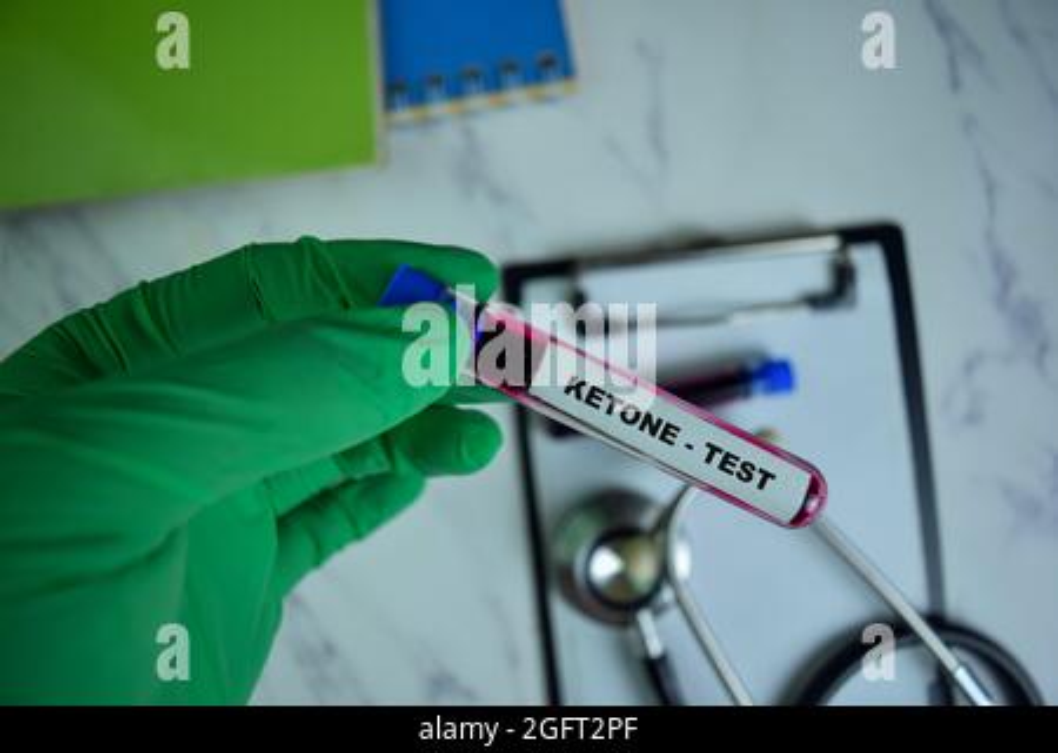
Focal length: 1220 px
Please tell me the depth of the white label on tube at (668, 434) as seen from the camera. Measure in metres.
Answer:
0.285 m
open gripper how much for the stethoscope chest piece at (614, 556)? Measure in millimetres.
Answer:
41 mm
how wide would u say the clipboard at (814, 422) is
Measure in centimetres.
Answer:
14.8 cm
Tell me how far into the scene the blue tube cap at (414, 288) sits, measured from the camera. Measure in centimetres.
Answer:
29.2 cm
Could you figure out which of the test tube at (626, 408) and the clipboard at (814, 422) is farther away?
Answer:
The clipboard
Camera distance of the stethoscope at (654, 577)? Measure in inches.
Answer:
14.6 in
